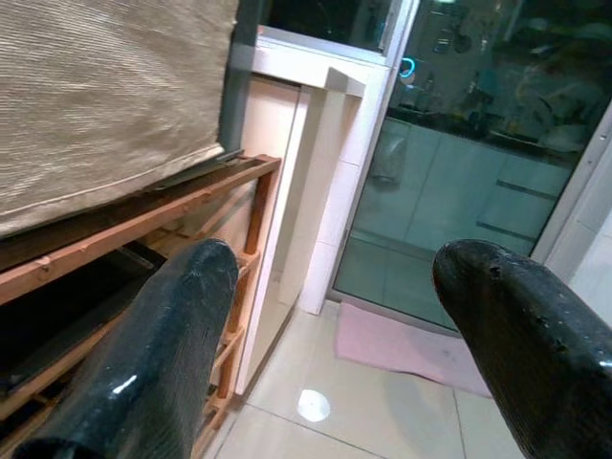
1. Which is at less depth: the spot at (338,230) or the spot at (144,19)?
the spot at (144,19)
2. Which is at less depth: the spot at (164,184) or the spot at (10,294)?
the spot at (10,294)
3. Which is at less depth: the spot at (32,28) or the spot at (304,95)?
the spot at (32,28)
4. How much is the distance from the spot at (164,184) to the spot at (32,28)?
18.2 centimetres
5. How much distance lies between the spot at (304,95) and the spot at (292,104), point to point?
2.8 centimetres
